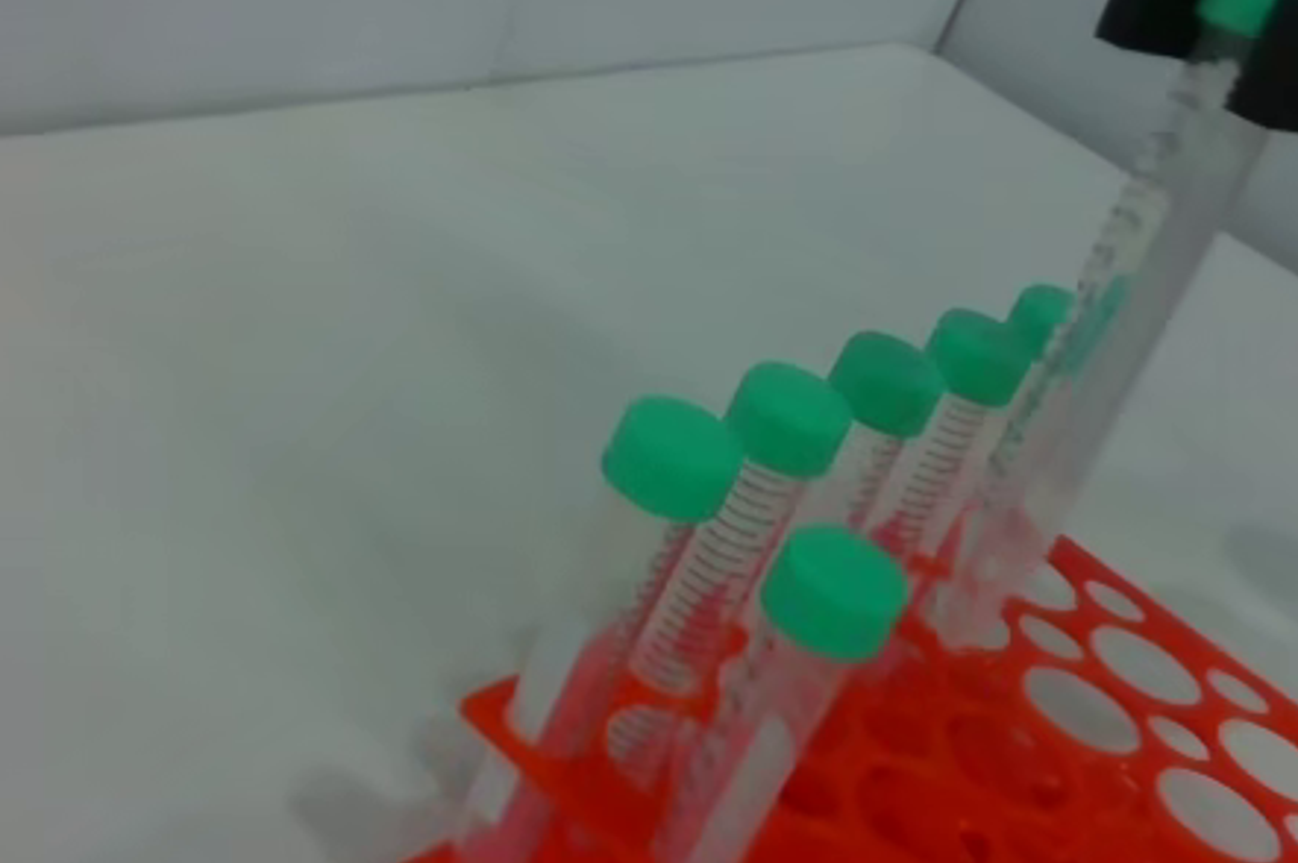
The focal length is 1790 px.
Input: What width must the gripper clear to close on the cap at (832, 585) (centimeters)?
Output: Looks like 2.0 centimeters.
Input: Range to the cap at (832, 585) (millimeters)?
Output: It's about 268 millimeters away.
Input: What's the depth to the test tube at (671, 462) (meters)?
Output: About 0.278 meters.
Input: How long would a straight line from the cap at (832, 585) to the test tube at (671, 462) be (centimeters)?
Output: Around 3.3 centimeters, point to point.
